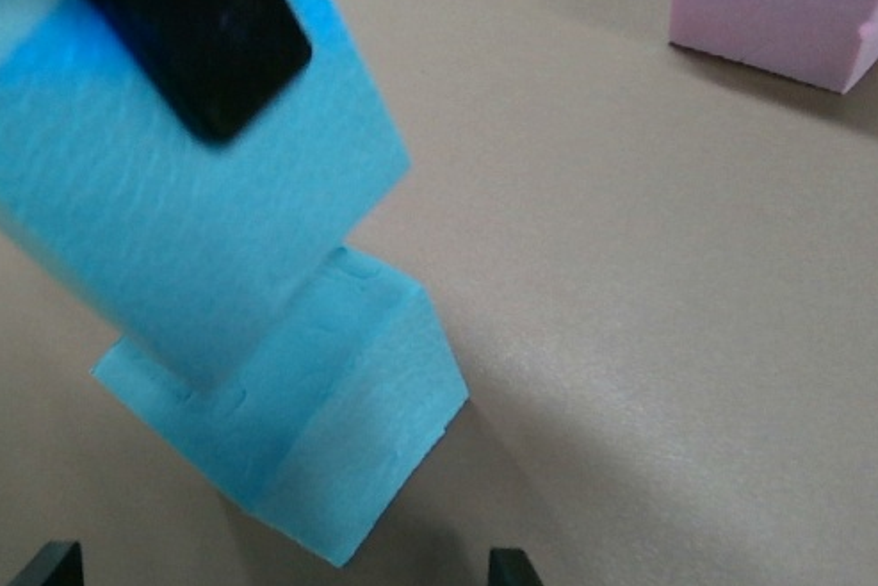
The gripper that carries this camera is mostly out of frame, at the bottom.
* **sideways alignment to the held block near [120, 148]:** Left by 1.9cm
